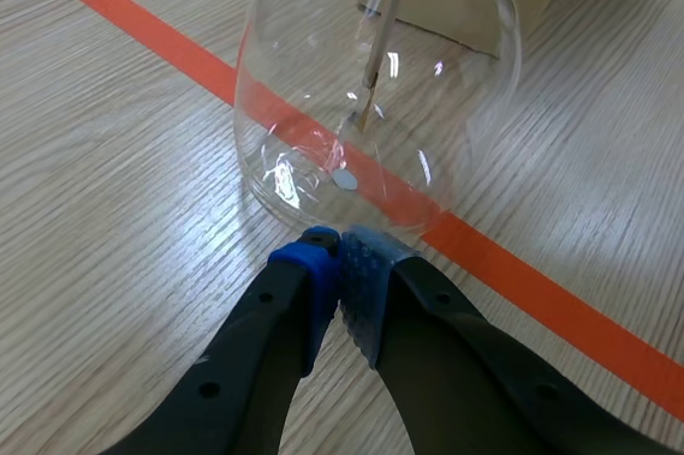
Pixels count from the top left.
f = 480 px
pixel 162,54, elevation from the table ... 0 millimetres
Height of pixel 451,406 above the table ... 79 millimetres
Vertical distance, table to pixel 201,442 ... 98 millimetres
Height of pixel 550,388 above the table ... 96 millimetres
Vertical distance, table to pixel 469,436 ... 82 millimetres
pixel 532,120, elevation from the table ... 0 millimetres
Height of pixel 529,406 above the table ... 98 millimetres
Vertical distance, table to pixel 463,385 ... 85 millimetres
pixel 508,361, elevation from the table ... 93 millimetres
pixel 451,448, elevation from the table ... 76 millimetres
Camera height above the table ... 160 millimetres
